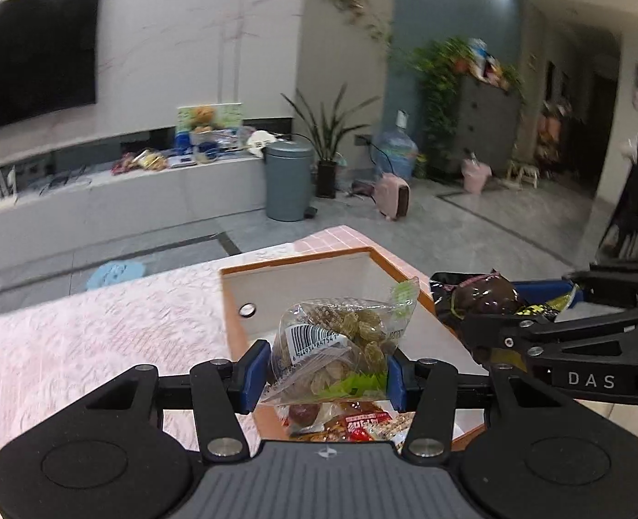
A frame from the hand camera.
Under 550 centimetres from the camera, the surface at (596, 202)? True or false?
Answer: True.
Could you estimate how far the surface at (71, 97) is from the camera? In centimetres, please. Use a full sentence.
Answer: The depth of the surface at (71, 97) is 122 centimetres.
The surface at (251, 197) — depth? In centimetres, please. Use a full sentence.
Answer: The surface at (251, 197) is at a depth of 189 centimetres.
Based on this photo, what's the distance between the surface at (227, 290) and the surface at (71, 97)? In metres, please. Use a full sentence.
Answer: Going straight from the surface at (227, 290) to the surface at (71, 97) covers 1.62 metres.
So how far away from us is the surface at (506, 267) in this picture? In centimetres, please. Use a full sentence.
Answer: The surface at (506, 267) sits 159 centimetres from the camera.
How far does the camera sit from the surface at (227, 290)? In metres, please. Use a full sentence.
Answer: The distance between the lens and the surface at (227, 290) is 0.40 metres.
